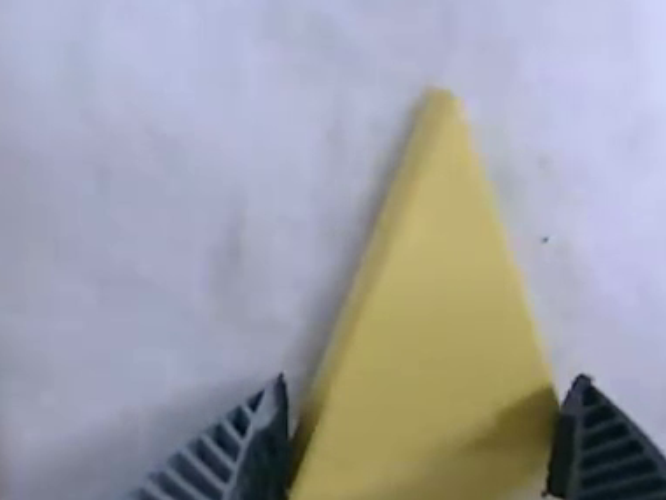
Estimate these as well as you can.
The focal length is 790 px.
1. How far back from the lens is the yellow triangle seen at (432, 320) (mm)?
Depth: 110 mm.
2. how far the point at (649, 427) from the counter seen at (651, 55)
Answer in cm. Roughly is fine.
Estimated: 6 cm.
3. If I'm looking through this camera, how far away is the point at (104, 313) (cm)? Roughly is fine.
Somewhere near 11 cm.
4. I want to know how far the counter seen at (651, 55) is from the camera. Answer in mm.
It's about 107 mm away.
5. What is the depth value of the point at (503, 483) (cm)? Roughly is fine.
Roughly 12 cm.
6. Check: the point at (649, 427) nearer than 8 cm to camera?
No
